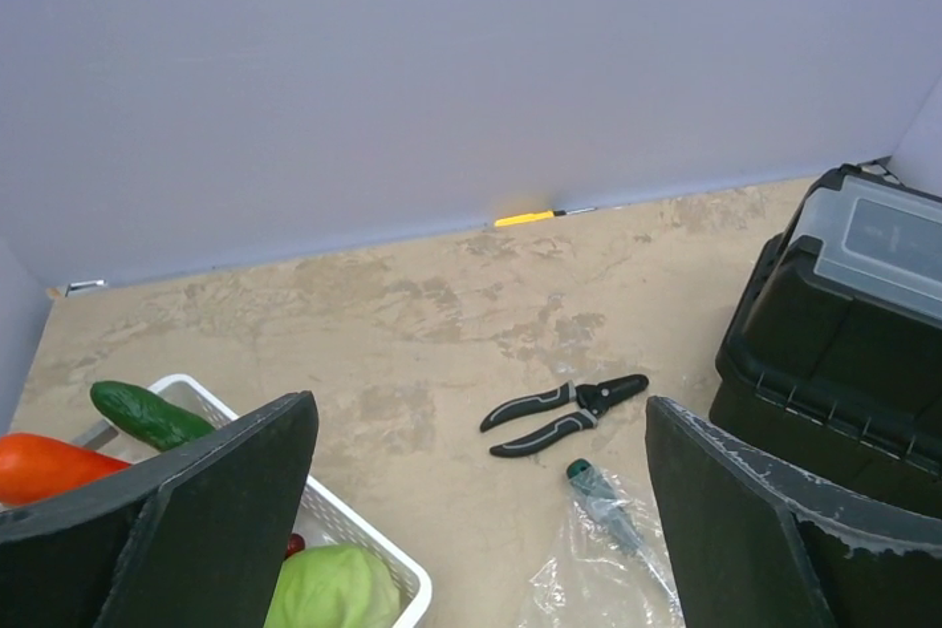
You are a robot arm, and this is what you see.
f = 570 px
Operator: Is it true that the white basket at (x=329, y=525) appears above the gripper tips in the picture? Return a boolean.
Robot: False.
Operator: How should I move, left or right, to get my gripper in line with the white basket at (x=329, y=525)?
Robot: Left.
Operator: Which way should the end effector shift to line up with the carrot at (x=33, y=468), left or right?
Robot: Left.
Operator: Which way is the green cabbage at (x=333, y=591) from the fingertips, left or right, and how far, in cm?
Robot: 10.2 centimeters left.
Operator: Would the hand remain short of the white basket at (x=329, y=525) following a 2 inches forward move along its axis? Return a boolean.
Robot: True
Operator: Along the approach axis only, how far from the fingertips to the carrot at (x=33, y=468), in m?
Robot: 0.088 meters.
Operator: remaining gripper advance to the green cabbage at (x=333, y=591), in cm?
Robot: 2.7 centimeters.
